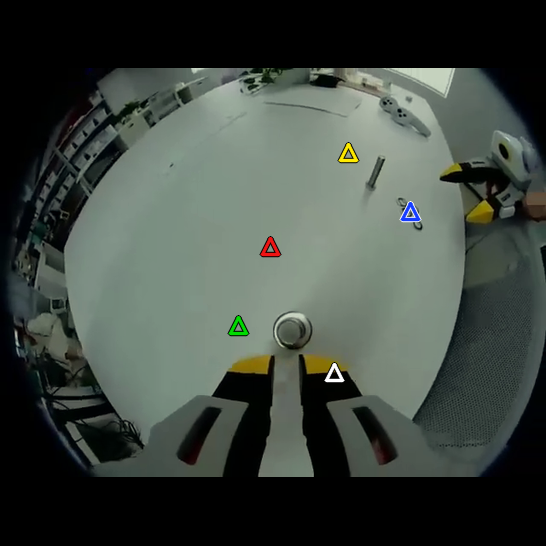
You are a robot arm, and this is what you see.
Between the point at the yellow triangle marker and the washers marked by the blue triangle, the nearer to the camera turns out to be the washers marked by the blue triangle.
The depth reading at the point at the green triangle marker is 19.4 centimetres.
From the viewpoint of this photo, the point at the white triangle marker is 8.4 centimetres away.
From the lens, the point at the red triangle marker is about 21.5 centimetres away.
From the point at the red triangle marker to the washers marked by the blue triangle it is 21.6 centimetres.
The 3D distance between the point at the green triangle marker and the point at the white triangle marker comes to 13.4 centimetres.
